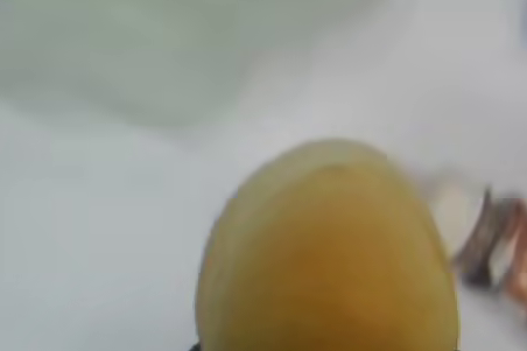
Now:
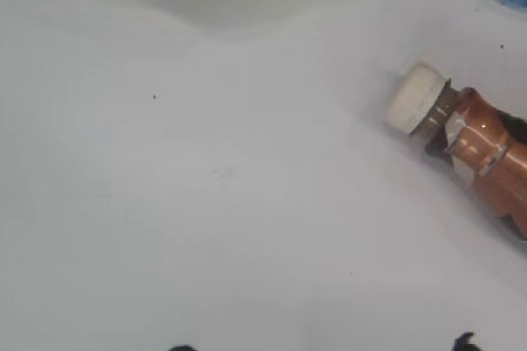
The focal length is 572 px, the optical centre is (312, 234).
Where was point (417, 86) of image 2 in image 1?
[449, 209]
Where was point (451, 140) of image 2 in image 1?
[500, 274]
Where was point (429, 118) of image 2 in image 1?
[471, 247]
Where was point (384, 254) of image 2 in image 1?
out of view
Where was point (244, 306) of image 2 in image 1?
out of view
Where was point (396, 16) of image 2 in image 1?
[412, 97]
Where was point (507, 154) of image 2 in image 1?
out of view
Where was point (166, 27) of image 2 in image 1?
[121, 141]
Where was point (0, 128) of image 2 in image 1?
out of view
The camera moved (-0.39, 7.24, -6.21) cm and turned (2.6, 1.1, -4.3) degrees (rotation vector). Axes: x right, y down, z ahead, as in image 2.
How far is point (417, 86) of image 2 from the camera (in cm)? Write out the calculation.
Match in image 1: (449, 209)
Lens distortion: small
Corrected for the turn = (449, 209) rotated by (-2.6, -1.1, 4.3) degrees = (438, 245)
Shift in y = 245 - 86 = 159 px
Pixels from centre = 245 - 234 = 11 px
Depth = (focal length * move down - pixels from centre * move ahead) / shift = (572 * 7.24 - 11 * (-6.21)) / 159 = (4141.28 - (-68.31)) / 159 = 4209.59 / 159 = 26.5 cm
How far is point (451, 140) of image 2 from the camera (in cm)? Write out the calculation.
Match in image 1: (500, 274)
Lens distortion: small
Corrected for the turn = (500, 274) rotated by (-2.6, -1.1, 4.3) degrees = (484, 313)
Shift in y = 313 - 140 = 173 px
Pixels from centre = 313 - 234 = 79 px
Depth = (focal length * move down - pixels from centre * move ahead) / shift = (572 * 7.24 - 79 * (-6.21)) / 173 = (4141.28 - (-490.59)) / 173 = 4631.87 / 173 = 26.8 cm
